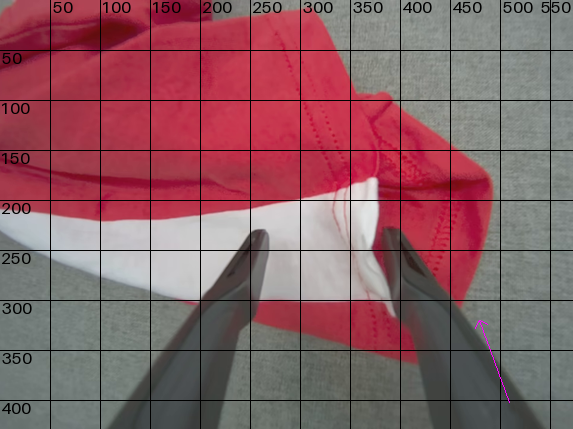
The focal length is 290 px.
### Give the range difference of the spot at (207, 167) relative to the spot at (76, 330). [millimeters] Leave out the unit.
-35

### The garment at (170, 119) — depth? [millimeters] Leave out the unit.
109

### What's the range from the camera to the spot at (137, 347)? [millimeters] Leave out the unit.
133

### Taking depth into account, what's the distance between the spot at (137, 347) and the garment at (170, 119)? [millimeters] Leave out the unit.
98

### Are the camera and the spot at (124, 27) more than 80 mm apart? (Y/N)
Y

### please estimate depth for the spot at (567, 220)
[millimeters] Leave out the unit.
94

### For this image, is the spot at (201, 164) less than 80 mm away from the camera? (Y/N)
N

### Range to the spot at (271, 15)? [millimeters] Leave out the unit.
111

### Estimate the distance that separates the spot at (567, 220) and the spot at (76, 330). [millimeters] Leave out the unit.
211

